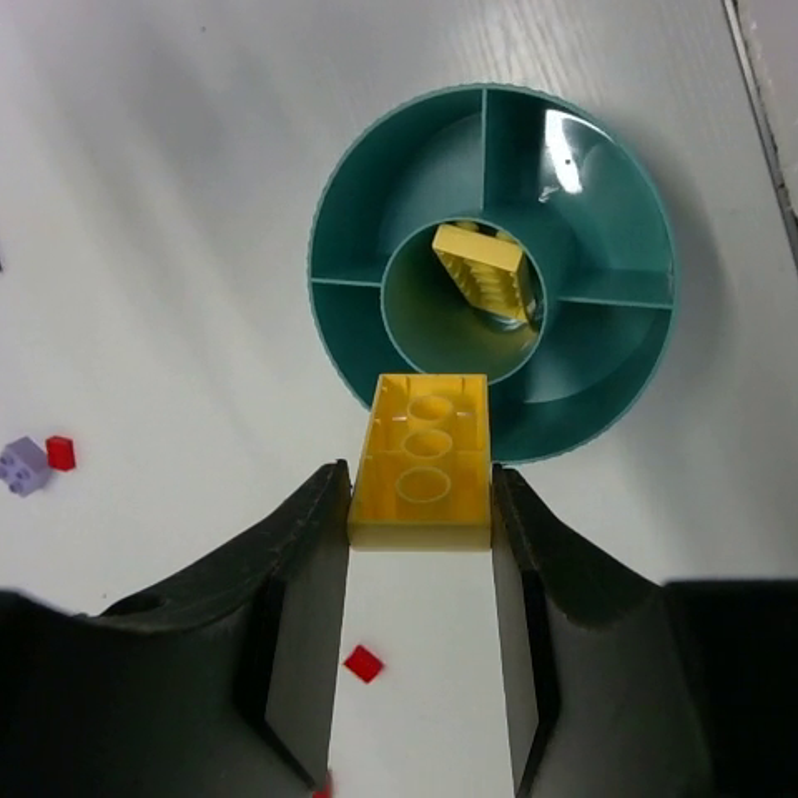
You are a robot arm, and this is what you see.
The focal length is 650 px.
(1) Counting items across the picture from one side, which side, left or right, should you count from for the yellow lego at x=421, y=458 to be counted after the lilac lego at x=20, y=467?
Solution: left
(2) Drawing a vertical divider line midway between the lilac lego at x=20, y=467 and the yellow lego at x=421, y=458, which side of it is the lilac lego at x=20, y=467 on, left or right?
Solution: left
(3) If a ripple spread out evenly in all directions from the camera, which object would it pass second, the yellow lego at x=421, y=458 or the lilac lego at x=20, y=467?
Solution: the lilac lego
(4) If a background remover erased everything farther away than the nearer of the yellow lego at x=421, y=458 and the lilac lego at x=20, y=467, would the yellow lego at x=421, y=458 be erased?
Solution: no
